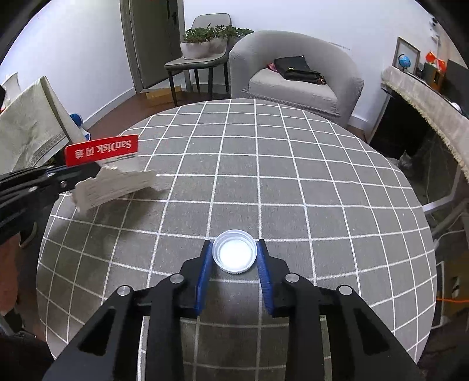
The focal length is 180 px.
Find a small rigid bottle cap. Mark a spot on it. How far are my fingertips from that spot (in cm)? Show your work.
Where the fingertips would meet: pixel (235, 247), depth ≈ 12.9 cm
Small rigid bottle cap: pixel (234, 254), depth ≈ 12.3 cm
Ahead = object depth − fingertip depth = 12.3 − 12.9 = -0.6 cm
Right of the fingertips ≈ -0.1 cm
Down from the fingertips ≈ 0.4 cm
Distance = √(ahead² + right² + down²) = √((-0.6)² + (-0.1)² + 0.4²) = 0.7 cm
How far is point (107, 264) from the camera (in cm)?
11.7
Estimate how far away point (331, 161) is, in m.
0.189
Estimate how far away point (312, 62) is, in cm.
88.4
